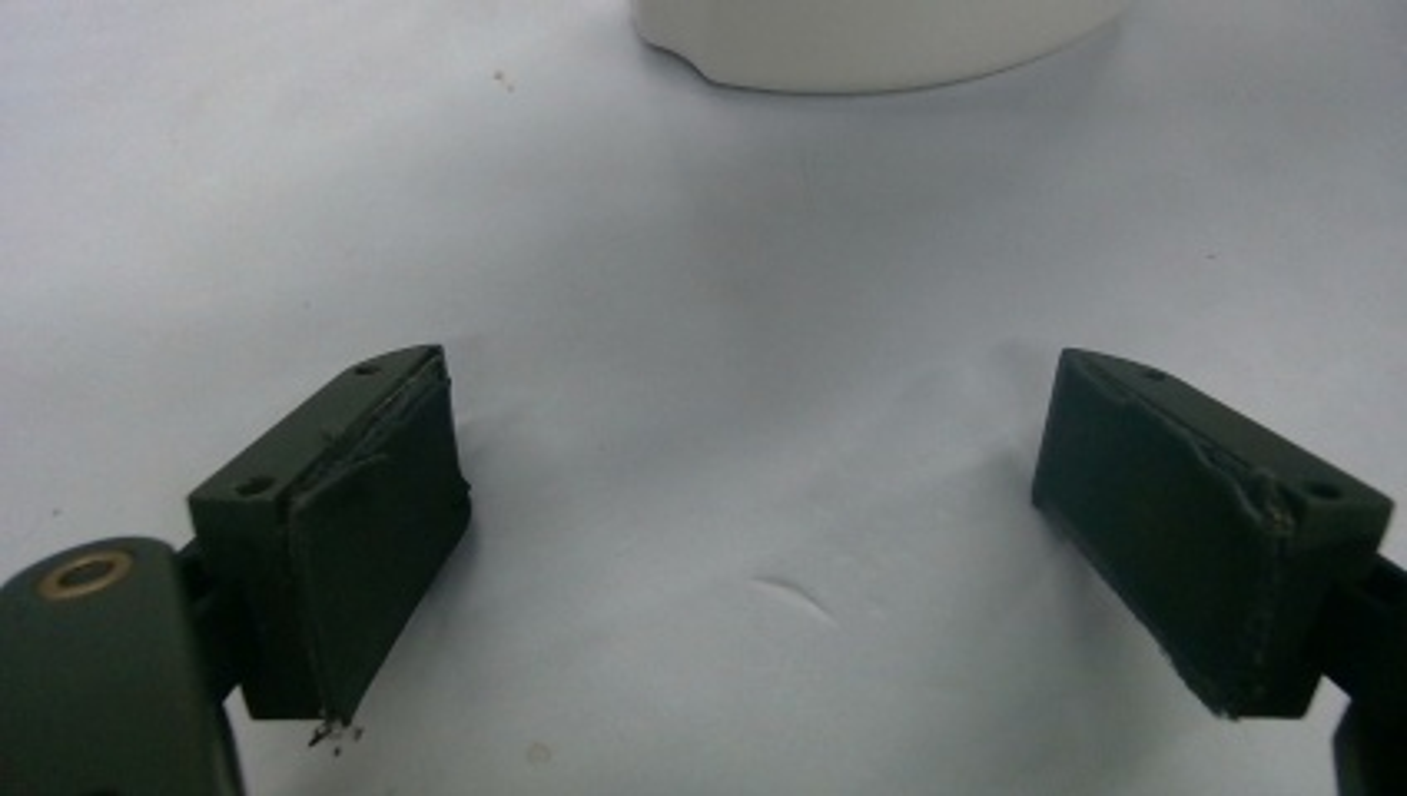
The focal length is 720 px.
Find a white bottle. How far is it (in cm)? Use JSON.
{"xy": [778, 44], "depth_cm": 12.8}
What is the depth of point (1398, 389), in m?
0.110
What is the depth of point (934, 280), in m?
0.118
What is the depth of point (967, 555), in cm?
9.9
